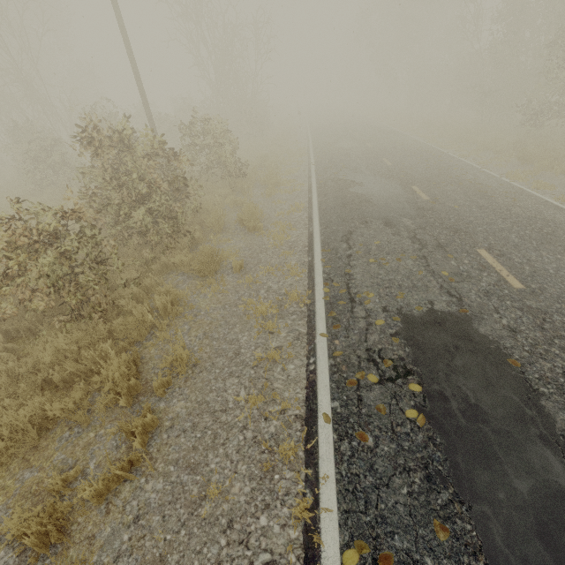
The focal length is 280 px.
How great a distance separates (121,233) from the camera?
7.61m

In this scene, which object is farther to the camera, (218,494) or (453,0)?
(453,0)

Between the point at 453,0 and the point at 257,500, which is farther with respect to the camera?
the point at 453,0

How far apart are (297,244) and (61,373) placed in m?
5.71

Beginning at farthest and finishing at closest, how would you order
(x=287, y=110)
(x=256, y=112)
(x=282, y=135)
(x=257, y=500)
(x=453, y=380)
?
1. (x=287, y=110)
2. (x=256, y=112)
3. (x=282, y=135)
4. (x=453, y=380)
5. (x=257, y=500)

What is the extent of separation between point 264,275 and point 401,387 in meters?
3.80

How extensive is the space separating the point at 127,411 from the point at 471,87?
29.9 meters

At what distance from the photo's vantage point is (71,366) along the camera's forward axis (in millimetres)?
4438

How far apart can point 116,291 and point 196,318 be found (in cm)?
213

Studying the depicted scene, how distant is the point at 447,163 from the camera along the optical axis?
13.1 meters

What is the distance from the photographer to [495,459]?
295cm

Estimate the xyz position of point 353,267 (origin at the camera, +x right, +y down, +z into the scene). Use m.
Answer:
(1.58, -0.32, 6.28)

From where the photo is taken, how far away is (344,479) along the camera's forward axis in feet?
9.72

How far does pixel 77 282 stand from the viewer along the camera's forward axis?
523 cm

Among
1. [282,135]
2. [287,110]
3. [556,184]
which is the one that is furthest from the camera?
[287,110]

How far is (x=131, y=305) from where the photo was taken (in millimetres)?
5895

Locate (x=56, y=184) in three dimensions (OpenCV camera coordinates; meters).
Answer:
(-11.64, -5.06, 14.52)

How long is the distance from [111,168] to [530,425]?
10336mm

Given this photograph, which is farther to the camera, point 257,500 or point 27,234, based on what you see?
point 27,234

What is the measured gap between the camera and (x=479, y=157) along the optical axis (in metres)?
14.5

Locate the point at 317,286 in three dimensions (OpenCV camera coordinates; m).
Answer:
(0.73, 0.08, 5.88)

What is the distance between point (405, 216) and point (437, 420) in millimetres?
6297

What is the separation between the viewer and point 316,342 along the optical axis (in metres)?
4.60
